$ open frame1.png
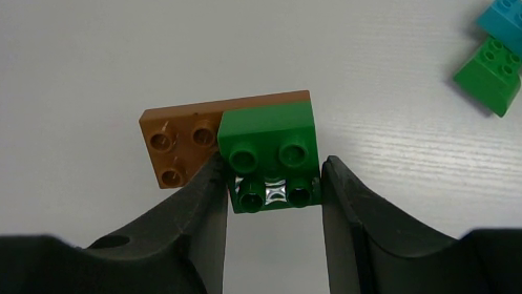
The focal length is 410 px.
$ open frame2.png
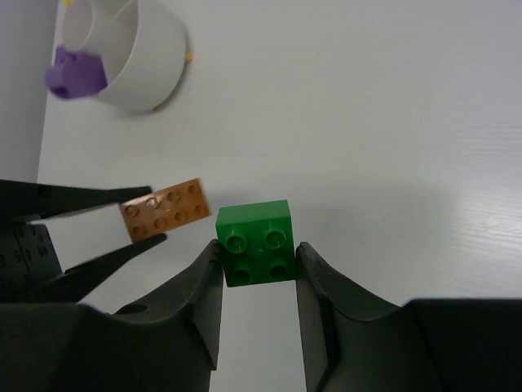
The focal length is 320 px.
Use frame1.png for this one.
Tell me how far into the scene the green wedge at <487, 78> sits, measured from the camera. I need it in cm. 29.8 cm.
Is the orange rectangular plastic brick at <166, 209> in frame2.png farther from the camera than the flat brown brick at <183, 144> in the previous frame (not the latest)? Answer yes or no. Yes.
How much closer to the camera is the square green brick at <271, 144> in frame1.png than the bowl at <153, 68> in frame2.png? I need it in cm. 24.1 cm.
